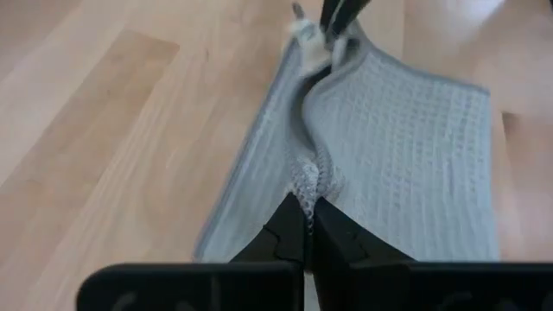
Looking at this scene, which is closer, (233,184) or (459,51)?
(233,184)

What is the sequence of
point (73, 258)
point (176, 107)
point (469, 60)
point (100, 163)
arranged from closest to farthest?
point (73, 258), point (100, 163), point (176, 107), point (469, 60)

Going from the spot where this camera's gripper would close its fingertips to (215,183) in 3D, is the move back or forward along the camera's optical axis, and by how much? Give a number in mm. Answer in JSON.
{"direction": "forward", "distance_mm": 69}

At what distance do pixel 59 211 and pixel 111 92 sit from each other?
86 mm

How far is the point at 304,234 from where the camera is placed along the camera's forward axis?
75 mm

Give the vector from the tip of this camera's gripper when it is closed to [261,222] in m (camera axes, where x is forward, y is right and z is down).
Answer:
(0.054, -0.020, 0.019)

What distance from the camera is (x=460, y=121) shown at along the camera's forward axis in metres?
0.220

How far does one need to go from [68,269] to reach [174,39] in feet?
0.583

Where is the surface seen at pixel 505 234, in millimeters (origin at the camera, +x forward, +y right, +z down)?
(192, 157, 53)

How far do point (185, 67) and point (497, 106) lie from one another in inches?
10.61

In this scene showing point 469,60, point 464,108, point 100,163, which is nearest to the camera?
point 100,163

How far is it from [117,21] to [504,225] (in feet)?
1.093

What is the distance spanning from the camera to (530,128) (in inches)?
9.45

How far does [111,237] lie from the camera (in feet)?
0.512

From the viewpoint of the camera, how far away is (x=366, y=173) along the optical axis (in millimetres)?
188

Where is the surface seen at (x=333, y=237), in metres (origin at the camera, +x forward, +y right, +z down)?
(0.069, 0.013, 0.020)

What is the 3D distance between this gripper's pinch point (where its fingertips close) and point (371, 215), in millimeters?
83

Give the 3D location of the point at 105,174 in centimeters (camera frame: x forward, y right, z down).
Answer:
(17.1, -10.7, 1.0)

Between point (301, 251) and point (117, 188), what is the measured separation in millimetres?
146

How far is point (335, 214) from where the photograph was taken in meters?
0.084

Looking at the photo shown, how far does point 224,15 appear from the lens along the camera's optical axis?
24.7 centimetres

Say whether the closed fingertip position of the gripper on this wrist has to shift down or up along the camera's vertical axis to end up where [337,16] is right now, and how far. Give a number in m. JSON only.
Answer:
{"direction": "up", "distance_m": 0.105}

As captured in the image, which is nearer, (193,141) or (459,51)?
(193,141)

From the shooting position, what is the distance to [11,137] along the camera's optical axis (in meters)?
0.172

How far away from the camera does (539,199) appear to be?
0.684 ft

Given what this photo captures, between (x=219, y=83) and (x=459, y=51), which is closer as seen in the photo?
(x=219, y=83)

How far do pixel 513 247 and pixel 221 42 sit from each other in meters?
0.264
